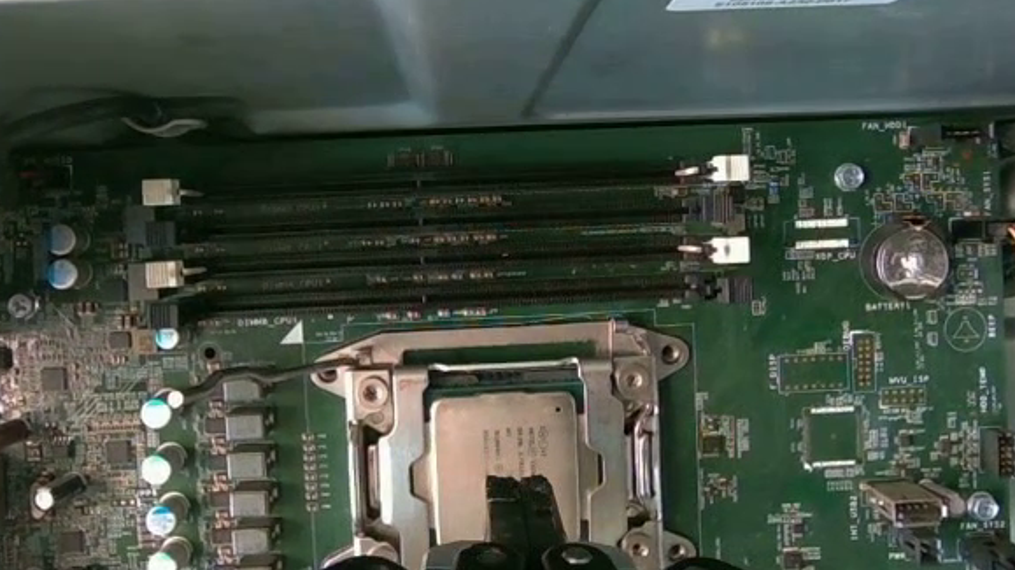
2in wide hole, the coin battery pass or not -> Yes
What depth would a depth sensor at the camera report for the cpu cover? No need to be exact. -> 7in
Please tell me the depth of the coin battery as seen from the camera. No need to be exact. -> 7in
